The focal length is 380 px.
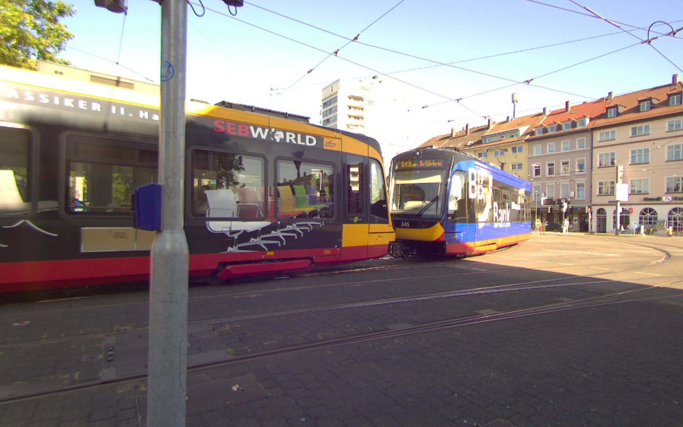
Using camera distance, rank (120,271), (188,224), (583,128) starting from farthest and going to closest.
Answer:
(583,128)
(188,224)
(120,271)

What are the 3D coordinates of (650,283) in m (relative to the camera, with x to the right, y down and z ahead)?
(6.47, 1.42, 8.10)

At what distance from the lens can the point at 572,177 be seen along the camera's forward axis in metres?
57.3

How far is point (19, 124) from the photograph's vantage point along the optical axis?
523cm

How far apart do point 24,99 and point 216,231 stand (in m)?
3.31

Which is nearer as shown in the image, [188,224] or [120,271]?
[120,271]

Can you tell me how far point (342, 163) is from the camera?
8.78 m

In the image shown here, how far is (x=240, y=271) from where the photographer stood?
287 inches

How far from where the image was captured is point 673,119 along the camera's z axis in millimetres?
47420

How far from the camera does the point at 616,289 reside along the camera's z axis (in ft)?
24.0

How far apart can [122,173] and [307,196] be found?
158 inches

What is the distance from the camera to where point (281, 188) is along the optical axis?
783cm

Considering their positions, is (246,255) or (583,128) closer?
(246,255)

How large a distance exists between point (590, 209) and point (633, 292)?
56952 mm

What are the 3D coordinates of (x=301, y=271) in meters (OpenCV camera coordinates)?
(-0.90, 1.28, 8.67)

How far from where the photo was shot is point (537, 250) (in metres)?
15.2

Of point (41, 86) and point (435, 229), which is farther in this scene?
point (435, 229)

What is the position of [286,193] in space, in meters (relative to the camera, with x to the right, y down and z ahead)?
(-1.16, -0.40, 7.93)

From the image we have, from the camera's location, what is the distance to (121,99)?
19.9 feet

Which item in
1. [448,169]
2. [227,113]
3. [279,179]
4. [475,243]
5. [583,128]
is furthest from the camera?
[583,128]

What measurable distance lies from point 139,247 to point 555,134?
65795 millimetres

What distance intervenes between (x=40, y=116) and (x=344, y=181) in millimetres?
5540

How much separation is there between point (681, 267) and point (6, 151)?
1598cm
